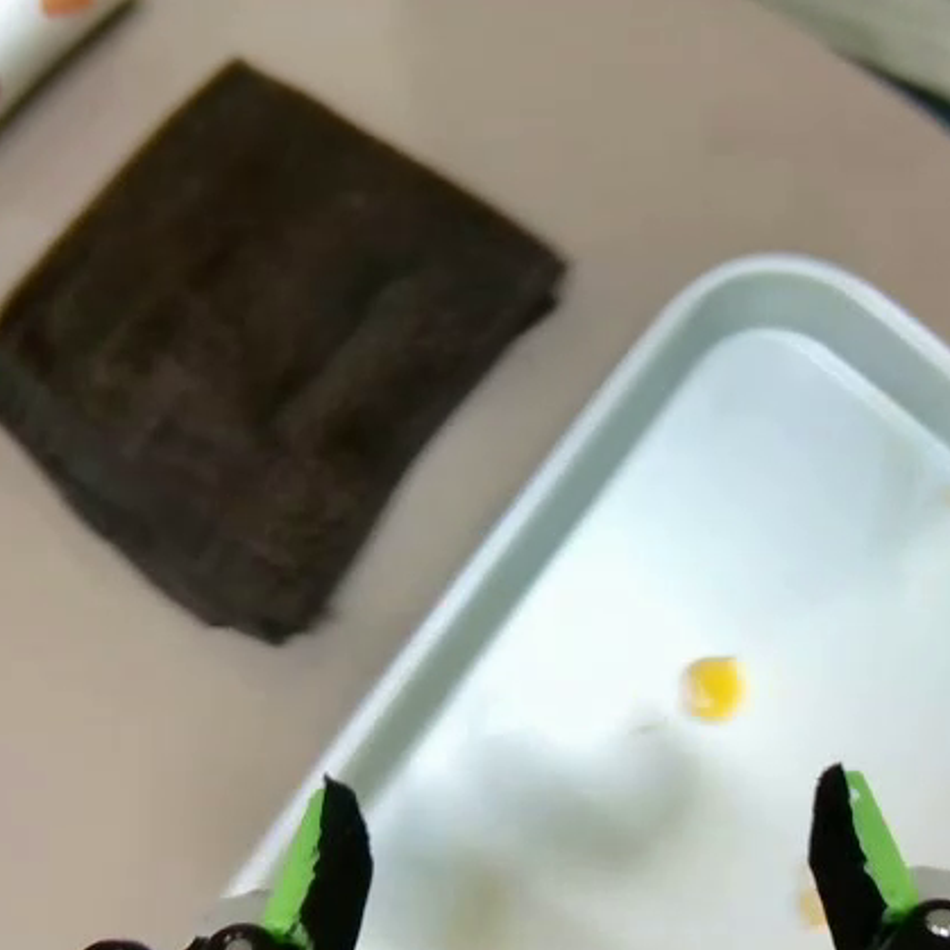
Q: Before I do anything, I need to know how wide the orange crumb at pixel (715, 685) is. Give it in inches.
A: 0.8 inches
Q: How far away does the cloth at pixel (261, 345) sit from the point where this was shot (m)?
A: 0.248 meters
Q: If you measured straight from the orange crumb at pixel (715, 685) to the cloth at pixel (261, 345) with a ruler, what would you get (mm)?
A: 180 millimeters
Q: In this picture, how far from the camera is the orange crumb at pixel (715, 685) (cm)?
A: 25.4 centimeters
